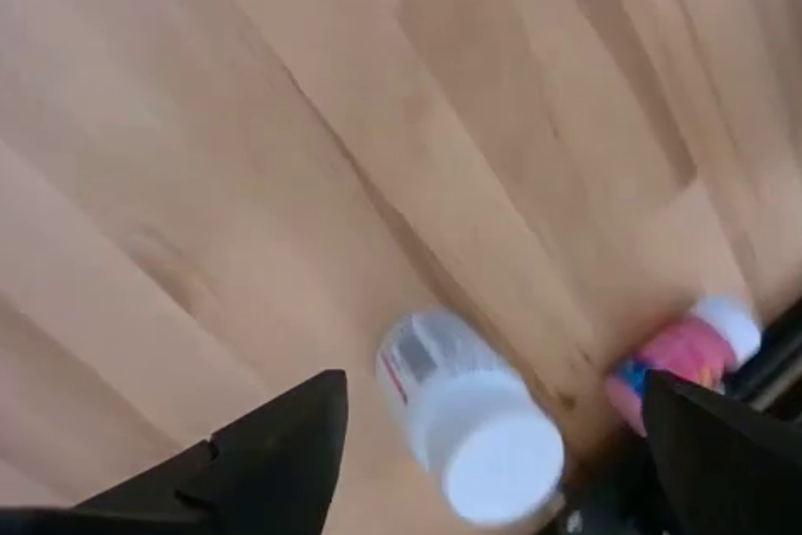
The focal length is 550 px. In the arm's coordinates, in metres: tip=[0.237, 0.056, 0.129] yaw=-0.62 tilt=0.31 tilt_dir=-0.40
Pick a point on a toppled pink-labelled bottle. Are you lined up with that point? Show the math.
Toppled pink-labelled bottle: pixel (708, 342)
Spot straight below the gripper: (375, 247)
Error right in the picture ≈ 0.166 m
Error up in the picture ≈ -0.054 m
Picture right, in the arm's axes = (cos(yaw), sin(yaw)) = (cos(-0.62), sin(-0.62)) = (0.814, -0.581)
Picture up, in the arm's axes = (-sin(yaw), cos(yaw)) = (0.581, 0.814)
Move = error right × picture right + error up × picture up = 0.166 × (0.814, -0.581) + (-0.054) × (0.581, 0.814) = (0.104, -0.140) m
Target = tip + move = (0.237, 0.056) + (0.104, -0.140) = (0.341, -0.084) m
Length of the move = √(0.104² + (-0.140)²) = 0.174 m
Lined up (within 0.02 m)? 0.174 ≥ 0.02, so no
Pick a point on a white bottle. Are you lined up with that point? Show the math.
White bottle: pixel (484, 439)
Spot straight below the gripper: (375, 247)
Error right in the picture ≈ 0.018 m
Error up in the picture ≈ -0.045 m
Picture right, in the arm's axes = (cos(yaw), sin(yaw)) = (cos(-0.62), sin(-0.62)) = (0.814, -0.581)
Picture up, in the arm's axes = (-sin(yaw), cos(yaw)) = (0.581, 0.814)
Move = error right × picture right + error up × picture up = 0.018 × (0.814, -0.581) + (-0.045) × (0.581, 0.814) = (-0.011, -0.047) m
Target = tip + move = (0.237, 0.056) + (-0.011, -0.047) = (0.226, 0.009) m
Length of the move = √((-0.011)² + (-0.047)²) = 0.048 m
Lined up (within 0.02 m)? 0.048 ≥ 0.02, so no
